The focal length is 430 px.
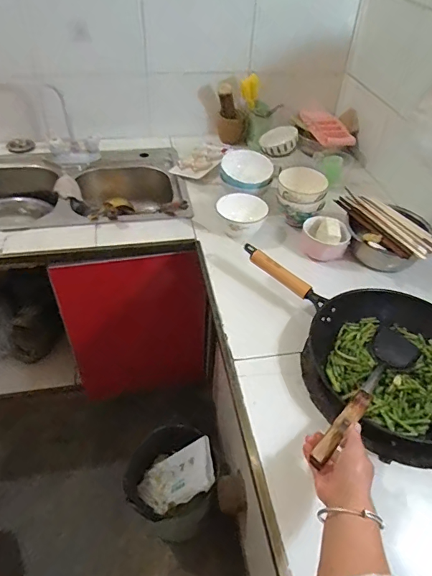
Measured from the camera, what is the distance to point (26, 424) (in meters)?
1.495

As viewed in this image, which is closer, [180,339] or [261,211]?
[261,211]

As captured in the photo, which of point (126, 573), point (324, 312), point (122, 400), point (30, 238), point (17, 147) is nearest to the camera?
point (324, 312)

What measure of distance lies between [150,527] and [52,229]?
0.908 m

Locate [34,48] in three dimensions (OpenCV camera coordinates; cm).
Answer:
(-54.3, -71.7, 128.9)

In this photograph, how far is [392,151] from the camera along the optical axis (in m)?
1.387

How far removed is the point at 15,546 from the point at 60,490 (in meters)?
0.186

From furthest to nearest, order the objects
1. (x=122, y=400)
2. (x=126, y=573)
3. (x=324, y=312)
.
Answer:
(x=122, y=400) → (x=126, y=573) → (x=324, y=312)

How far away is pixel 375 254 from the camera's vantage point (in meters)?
1.032

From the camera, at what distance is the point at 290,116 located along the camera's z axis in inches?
57.18

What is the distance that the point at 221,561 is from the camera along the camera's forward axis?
121.0 centimetres

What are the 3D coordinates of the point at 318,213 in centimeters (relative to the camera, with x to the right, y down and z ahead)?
(25.6, -18.5, 107.0)

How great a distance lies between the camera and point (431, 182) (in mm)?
1312

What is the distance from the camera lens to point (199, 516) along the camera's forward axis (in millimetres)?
1283

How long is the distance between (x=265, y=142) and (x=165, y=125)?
0.386m

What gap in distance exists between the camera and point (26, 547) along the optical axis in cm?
127.7

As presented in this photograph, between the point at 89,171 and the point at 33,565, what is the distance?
1175 mm

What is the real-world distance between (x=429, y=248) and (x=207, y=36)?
90.9 cm

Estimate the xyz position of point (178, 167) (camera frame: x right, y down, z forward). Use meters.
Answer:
(-0.113, -0.360, 1.288)

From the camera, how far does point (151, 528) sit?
1.279 m

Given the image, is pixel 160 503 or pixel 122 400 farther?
pixel 122 400

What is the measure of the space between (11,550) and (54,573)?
0.457 ft

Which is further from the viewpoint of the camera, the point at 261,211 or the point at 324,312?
the point at 261,211
